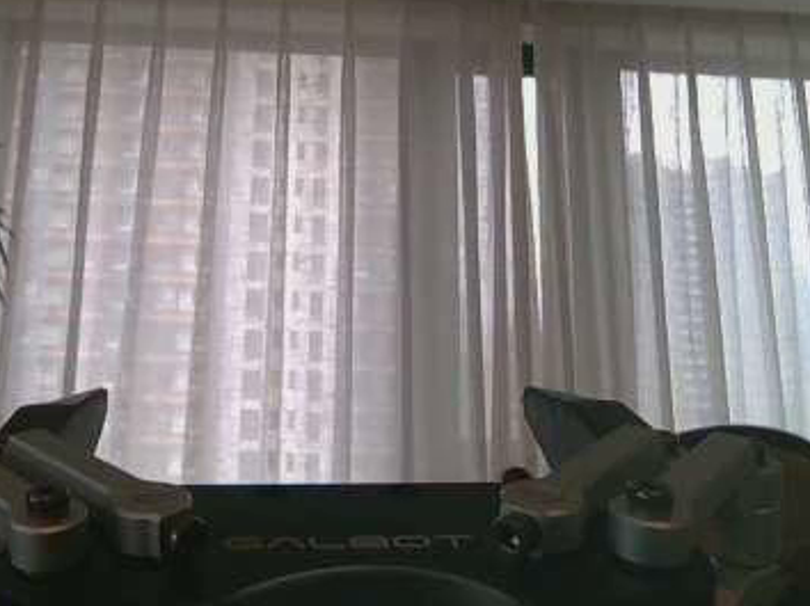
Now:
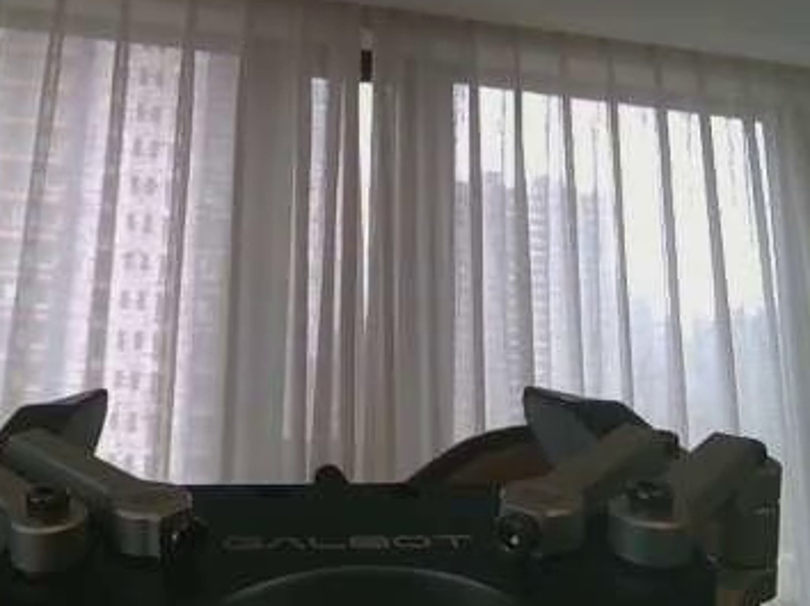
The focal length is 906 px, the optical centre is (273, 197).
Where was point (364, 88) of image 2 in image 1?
[528, 81]
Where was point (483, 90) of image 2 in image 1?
[653, 75]
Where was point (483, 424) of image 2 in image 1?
[671, 421]
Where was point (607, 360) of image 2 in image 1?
[806, 352]
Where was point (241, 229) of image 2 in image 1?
[409, 231]
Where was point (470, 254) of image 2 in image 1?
[647, 246]
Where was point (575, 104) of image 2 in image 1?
[755, 83]
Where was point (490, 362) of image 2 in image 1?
[675, 357]
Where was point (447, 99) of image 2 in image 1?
[614, 87]
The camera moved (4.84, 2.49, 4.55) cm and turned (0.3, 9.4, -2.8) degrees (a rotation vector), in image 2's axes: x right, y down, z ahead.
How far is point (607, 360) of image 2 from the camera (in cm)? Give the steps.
Same point in image 1: (806, 352)
Lens distortion: small
Corrected for the turn = (806, 352) rotated by (-0.3, -9.4, 2.8) degrees = (615, 365)
Shift in x = 615 - 607 = 8 px, too small to triangulate
Depth ~ 279.5 cm
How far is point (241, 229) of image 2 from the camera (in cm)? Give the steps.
Same point in image 1: (409, 231)
Lens distortion: small
Corrected for the turn = (409, 231) rotated by (-0.3, -9.4, 2.8) degrees = (258, 238)
Shift in x = 258 - 241 = 17 px
Pixels from centre = 258 - 273 = -15 px
Depth = (focal length * move right - pixels from centre * move ahead) / shift = (906 * 4.84 - (-15) * 4.55) / 17 = (4385.04 - (-68.25)) / 17 = 4453.29 / 17 = 262.0 cm
